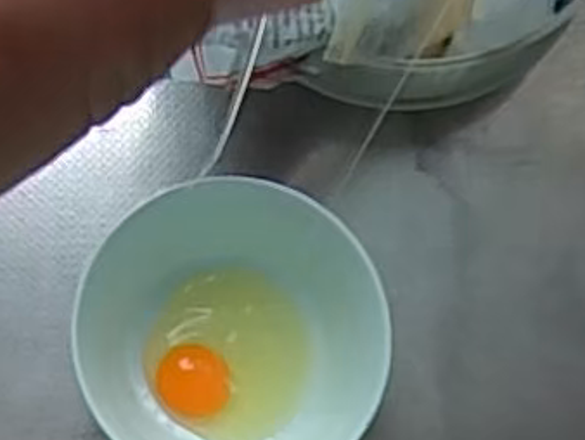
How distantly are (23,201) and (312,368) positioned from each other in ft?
0.598

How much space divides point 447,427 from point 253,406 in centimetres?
11.0

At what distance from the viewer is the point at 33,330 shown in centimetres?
55.9

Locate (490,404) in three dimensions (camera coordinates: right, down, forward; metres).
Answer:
(0.109, 0.102, 0.572)

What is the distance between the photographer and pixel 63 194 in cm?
57.2

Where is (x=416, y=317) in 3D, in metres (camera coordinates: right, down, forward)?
(0.067, 0.054, 0.571)

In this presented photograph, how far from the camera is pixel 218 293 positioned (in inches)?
22.16

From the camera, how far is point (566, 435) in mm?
577

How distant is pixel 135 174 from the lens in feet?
1.920

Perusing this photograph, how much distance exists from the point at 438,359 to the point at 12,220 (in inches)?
9.66

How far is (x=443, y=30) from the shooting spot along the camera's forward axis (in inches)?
22.87

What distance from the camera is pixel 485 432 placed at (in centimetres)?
57.0

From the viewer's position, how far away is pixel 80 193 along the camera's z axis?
0.574m

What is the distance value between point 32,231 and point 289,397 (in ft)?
0.550

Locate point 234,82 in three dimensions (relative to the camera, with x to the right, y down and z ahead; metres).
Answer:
(-0.026, -0.060, 0.468)

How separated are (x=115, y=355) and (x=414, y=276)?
0.558 ft

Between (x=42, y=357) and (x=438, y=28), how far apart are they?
0.278m

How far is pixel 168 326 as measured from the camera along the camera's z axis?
55.4cm
